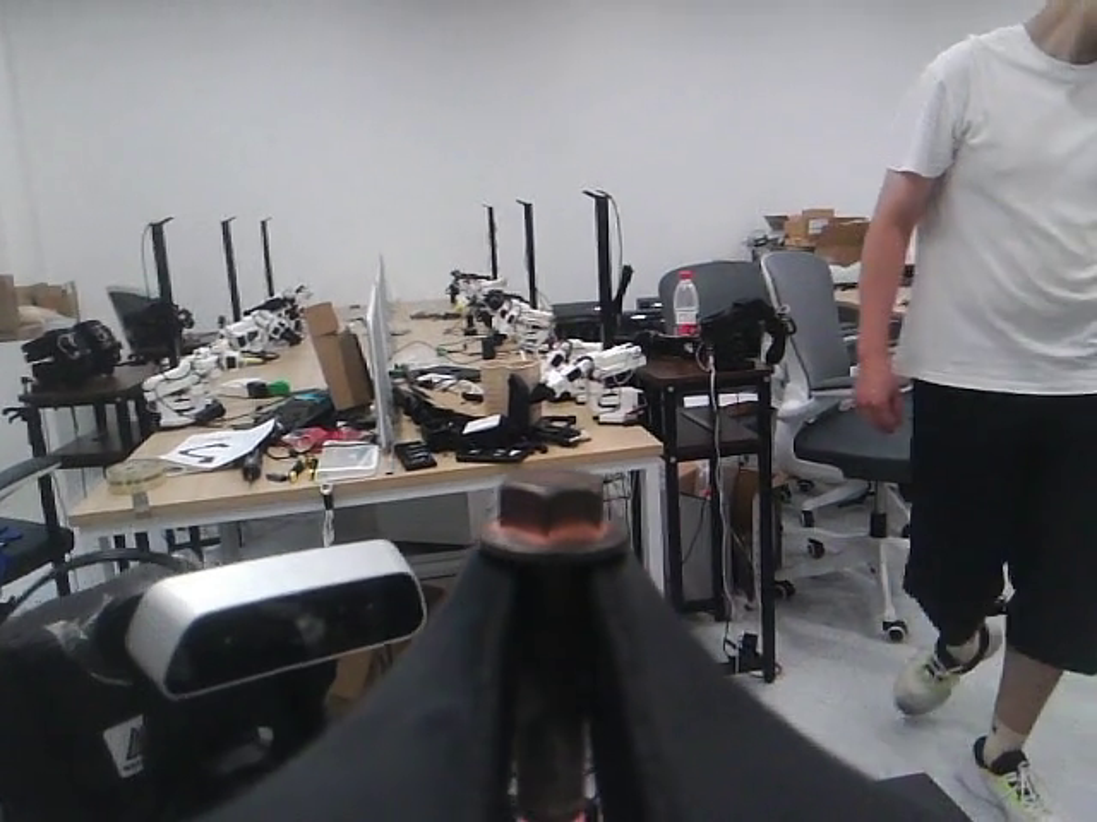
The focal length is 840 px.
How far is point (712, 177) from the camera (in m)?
4.233
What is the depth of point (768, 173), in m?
4.267
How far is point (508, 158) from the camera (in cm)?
405.8
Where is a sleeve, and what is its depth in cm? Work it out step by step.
Pixel: (928, 129)
Opposite edges: (902, 106), (965, 112)
Apparent size = sqrt((965 - 902)^2 + (112 - 106)^2) = 63 px
True size: about 10.5 cm
Distance = focal length * true size / apparent size = 840 * 10.5 / 63 = 140.0 cm
